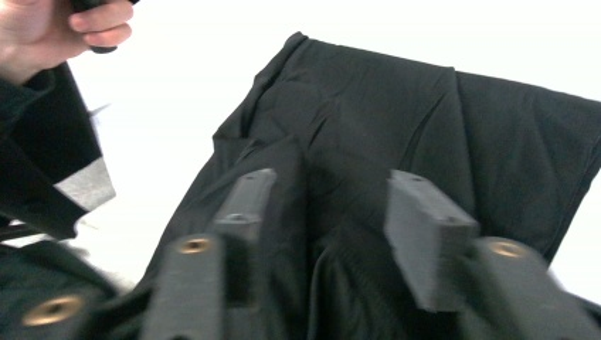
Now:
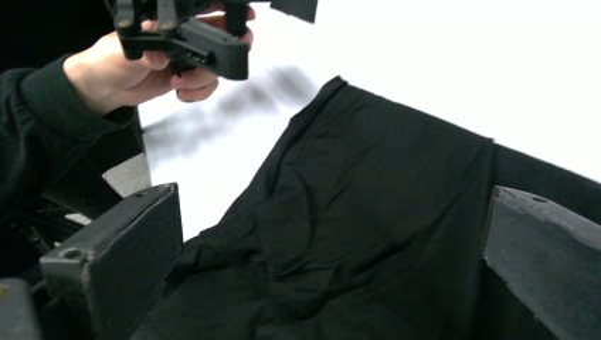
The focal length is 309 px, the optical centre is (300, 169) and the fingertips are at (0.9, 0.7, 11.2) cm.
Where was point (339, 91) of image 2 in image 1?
[301, 44]
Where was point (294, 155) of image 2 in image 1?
[268, 99]
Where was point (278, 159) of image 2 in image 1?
[252, 105]
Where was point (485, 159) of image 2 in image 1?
[447, 82]
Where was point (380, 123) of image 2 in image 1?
[346, 67]
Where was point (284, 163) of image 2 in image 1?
[258, 110]
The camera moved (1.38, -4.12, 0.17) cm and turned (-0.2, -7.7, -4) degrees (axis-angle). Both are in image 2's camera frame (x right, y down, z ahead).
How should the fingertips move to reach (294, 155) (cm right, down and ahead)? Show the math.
Match in image 1: (268, 99)
Lens distortion: small
Corrected for the turn = (268, 99) rotated by (0.2, 7.7, 4) degrees = (315, 98)
Parallax in y = 98 - 155 = -57 px
Pixels from centre = 98 - 169 = -71 px
Depth = (focal length * move down - pixels from centre * move ahead) / parallax = (309 * (-4.12) - (-71) * 0.17) / (-57) = (-1273.08 - (-12.07)) / (-57) = -1261.01 / (-57) = 22.1 cm
Right of the camera = (x - centre x) * depth / focal length = (294 - 300) * 22.1 / 309 = -0.4 cm
Down from the camera = (y - centre y) * depth / focal length = (155 - 169) * 22.1 / 309 = -1.0 cm
From the fingertips = (right, down, depth) - fingertips = (-0.4, -1.0, 22.1) - (0.9, 0.7, 11.2) = (-1.3, -1.7, 10.9) cm
Between the fingers? no
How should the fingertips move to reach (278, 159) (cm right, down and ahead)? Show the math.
Match in image 1: (252, 105)
Lens distortion: small
Corrected for the turn = (252, 105) rotated by (0.2, 7.7, 4) degrees = (298, 103)
Parallax in y = 103 - 159 = -56 px
Pixels from centre = 103 - 169 = -66 px
Depth = (focal length * move down - pixels from centre * move ahead) / parallax = (309 * (-4.12) - (-66) * 0.17) / (-56) = (-1273.08 - (-11.22)) / (-56) = -1261.86 / (-56) = 22.5 cm
Right of the camera = (x - centre x) * depth / focal length = (278 - 300) * 22.5 / 309 = -1.6 cm
Down from the camera = (y - centre y) * depth / focal length = (159 - 169) * 22.5 / 309 = -0.7 cm
From the fingertips = (right, down, depth) - fingertips = (-1.6, -0.7, 22.5) - (0.9, 0.7, 11.2) = (-2.5, -1.4, 11.3) cm
Between the fingers? no
